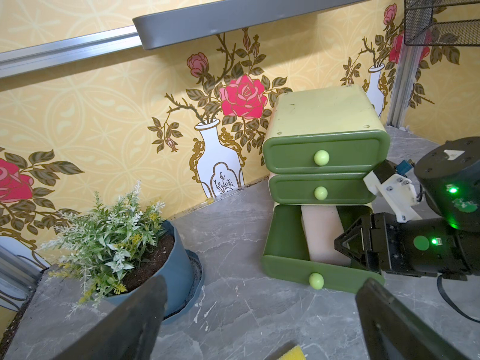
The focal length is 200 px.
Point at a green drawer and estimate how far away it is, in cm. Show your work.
Position in the image: (357, 150)
Edge pixels: (264, 158), (388, 149)
Size in the image = sqrt((388 - 264)^2 + (158 - 149)^2) = 124 px
Actual size: about 17.8 cm
Depth = focal length * actual size / size in the image = 200 * 17.8 / 124 = 28.7 cm
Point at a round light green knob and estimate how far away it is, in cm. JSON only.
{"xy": [321, 155], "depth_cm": 29.9}
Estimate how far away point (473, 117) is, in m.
0.558
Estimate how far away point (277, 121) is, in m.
0.350
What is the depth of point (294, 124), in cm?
32.9
